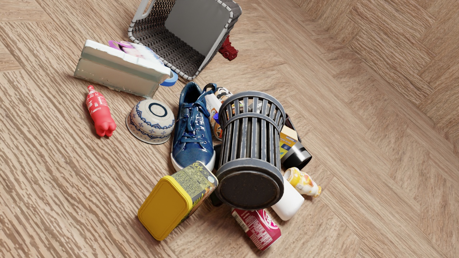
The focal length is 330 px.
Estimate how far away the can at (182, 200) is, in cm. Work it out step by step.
Edges: (144, 227), (206, 167)
Physical span ≈ 16.3 cm
Span in the image = √((206 − 144)² + (227 − 167)²) = 86 px
Depth = focal length × physical span / span in the image = 330 × 16.3 / 86 = 62.5 cm
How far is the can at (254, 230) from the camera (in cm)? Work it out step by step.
Edges: (232, 208), (264, 250)
Physical span ≈ 11.8 cm
Span in the image = √((264 − 232)² + (250 − 208)²) = 53 px
Depth = focal length × physical span / span in the image = 330 × 11.8 / 53 = 73.5 cm
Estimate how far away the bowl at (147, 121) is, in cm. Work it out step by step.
Edges: (125, 120), (174, 120)
Physical span ≈ 11.9 cm
Span in the image = 174 − 125 = 49 px
Depth = focal length × physical span / span in the image = 330 × 11.9 / 49 = 80.1 cm
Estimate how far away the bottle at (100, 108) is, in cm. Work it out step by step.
Edges: (90, 85), (109, 137)
Physical span ≈ 12.3 cm
Span in the image = √((109 − 90)² + (137 − 85)²) = 55 px
Depth = focal length × physical span / span in the image = 330 × 12.3 / 55 = 73.8 cm
